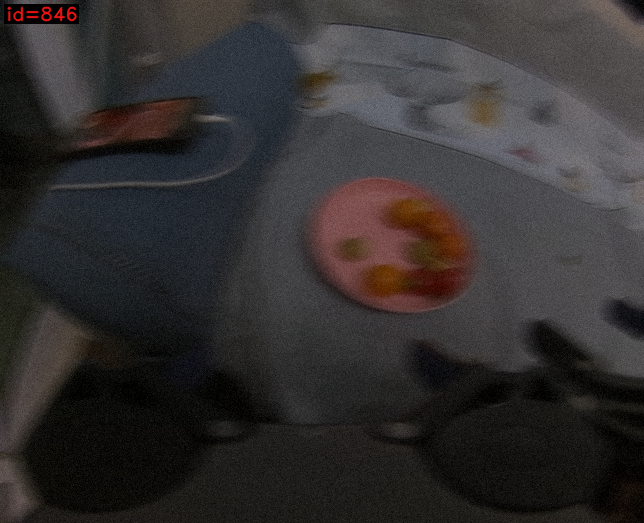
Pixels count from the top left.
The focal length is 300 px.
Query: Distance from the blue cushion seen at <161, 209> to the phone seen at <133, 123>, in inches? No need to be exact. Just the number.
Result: 4
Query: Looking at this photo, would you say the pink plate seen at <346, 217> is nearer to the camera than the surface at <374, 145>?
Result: Yes.
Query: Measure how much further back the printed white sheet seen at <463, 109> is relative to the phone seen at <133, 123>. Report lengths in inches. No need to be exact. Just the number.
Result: 13
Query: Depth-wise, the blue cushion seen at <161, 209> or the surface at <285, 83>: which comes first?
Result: blue cushion seen at <161, 209>
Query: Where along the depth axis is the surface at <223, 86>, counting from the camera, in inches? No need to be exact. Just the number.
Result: 12
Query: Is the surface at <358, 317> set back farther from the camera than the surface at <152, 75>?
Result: No.
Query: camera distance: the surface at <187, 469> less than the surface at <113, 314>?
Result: Yes.
